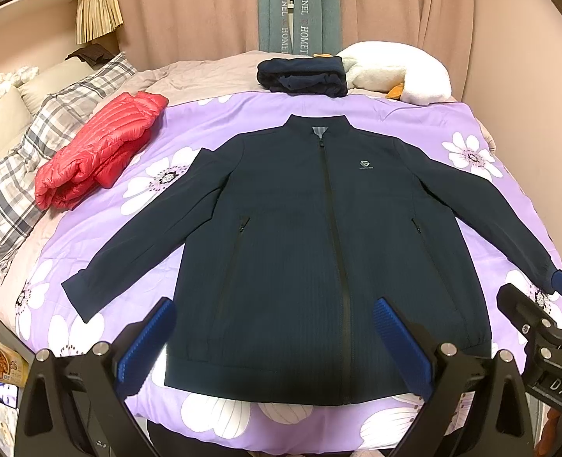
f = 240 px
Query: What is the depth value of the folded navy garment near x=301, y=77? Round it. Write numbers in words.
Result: Sixty-six centimetres.
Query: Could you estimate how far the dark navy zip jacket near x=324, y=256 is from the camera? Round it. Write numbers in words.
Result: Thirty-six centimetres.
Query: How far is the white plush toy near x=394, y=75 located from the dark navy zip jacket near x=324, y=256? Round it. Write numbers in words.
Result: Seventy-five centimetres.
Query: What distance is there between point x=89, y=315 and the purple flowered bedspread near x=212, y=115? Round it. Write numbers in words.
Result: Sixty-eight centimetres.
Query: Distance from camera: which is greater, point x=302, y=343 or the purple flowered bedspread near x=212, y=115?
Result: The purple flowered bedspread near x=212, y=115.
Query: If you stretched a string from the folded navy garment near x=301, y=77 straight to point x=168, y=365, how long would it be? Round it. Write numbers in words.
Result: Eighty-one centimetres.
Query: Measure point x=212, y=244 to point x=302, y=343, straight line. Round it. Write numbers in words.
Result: Twenty-two centimetres.
